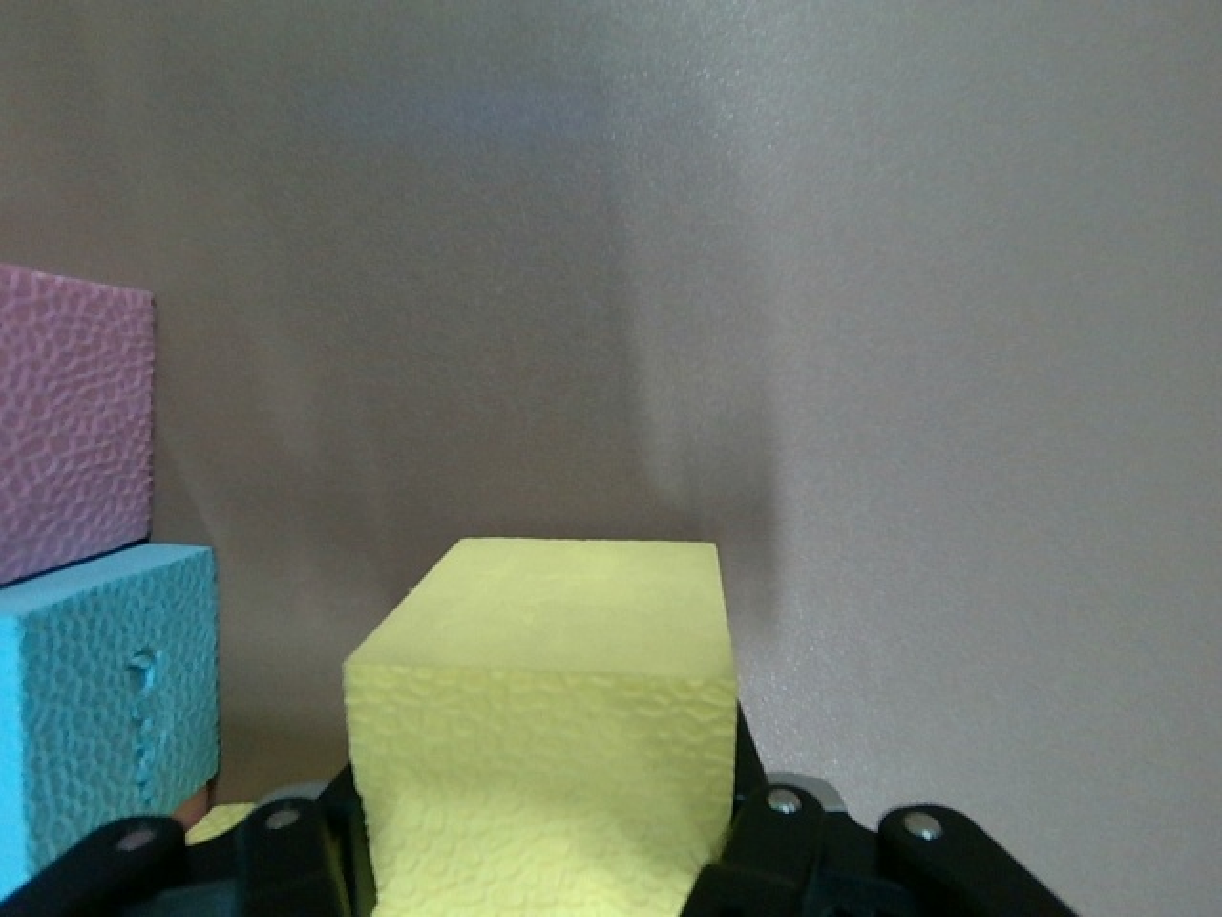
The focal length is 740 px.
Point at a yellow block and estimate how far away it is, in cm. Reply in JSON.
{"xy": [541, 702], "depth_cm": 10.6}
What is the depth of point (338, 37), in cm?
17.2
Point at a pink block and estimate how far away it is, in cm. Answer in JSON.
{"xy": [73, 335], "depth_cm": 15.2}
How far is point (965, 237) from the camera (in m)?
0.173
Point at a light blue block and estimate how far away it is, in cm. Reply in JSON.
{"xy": [107, 639], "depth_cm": 14.5}
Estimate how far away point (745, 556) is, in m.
0.181
